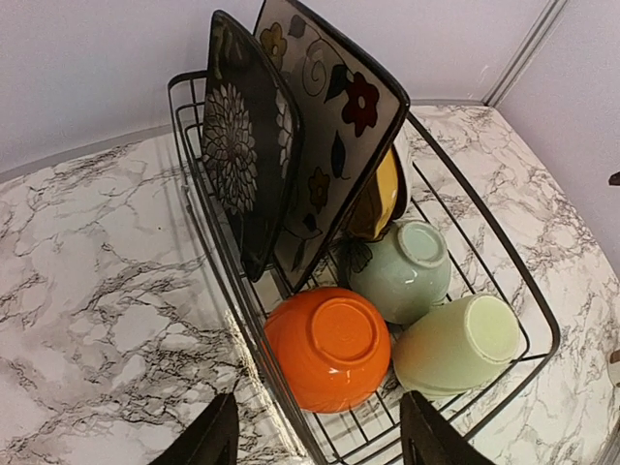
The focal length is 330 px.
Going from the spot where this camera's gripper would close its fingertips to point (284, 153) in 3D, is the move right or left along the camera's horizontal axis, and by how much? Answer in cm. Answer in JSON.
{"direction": "left", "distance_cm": 2.0}

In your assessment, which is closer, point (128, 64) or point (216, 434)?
point (216, 434)

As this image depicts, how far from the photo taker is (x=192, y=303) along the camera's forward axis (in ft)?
0.967

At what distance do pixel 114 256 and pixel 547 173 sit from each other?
834 mm

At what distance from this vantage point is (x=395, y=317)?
0.306 meters

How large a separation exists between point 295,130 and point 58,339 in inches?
11.41

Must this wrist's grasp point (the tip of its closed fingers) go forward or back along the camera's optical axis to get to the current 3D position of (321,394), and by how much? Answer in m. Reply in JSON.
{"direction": "forward", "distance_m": 0.137}

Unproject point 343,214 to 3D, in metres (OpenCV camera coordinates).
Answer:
(0.019, -0.017, 0.220)

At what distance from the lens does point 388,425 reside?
0.278m

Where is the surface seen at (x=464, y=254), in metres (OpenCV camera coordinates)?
(0.203, 0.020, 0.415)

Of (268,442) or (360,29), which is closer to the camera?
(268,442)

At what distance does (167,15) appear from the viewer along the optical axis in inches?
11.35

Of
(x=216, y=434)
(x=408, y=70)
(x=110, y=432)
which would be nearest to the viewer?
(x=216, y=434)

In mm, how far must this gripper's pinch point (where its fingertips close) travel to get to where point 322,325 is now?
148

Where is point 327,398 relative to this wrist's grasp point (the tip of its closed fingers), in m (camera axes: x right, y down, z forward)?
(0.008, 0.069, 0.138)

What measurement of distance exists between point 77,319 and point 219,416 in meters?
0.271

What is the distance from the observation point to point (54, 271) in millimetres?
266

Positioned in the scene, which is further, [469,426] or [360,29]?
[360,29]

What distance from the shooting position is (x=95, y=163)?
34.4cm

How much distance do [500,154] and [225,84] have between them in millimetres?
570

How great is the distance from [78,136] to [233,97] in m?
0.281

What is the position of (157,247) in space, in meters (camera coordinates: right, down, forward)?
(-0.164, 0.008, 0.313)

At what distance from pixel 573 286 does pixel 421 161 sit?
1.172ft

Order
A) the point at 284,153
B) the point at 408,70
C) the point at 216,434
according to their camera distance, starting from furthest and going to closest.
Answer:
the point at 408,70
the point at 284,153
the point at 216,434

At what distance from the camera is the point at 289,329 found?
244 mm

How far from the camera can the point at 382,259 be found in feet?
0.982

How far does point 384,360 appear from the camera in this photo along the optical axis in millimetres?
249
